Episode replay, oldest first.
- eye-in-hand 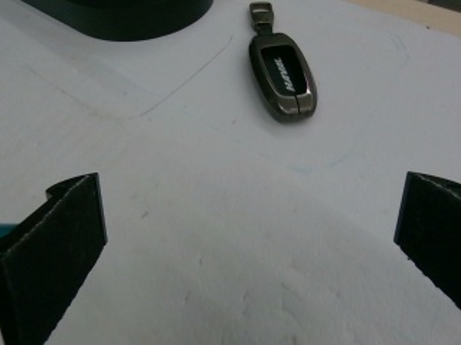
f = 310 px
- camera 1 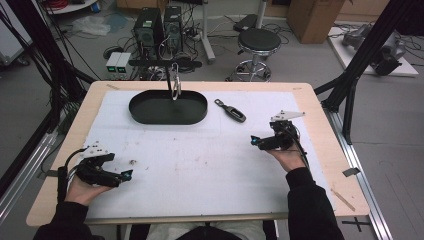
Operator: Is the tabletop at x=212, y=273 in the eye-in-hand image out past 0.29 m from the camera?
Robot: nope
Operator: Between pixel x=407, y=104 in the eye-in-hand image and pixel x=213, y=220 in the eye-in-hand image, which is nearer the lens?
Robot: That's pixel x=213, y=220 in the eye-in-hand image.
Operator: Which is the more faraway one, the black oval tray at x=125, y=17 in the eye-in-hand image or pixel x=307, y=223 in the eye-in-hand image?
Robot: the black oval tray at x=125, y=17 in the eye-in-hand image
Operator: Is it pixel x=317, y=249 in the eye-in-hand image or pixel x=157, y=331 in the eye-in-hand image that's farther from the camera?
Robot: Pixel x=317, y=249 in the eye-in-hand image is more distant.
